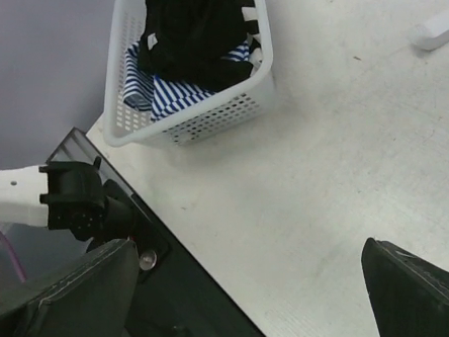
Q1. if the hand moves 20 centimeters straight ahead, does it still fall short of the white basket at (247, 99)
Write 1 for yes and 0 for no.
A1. 1

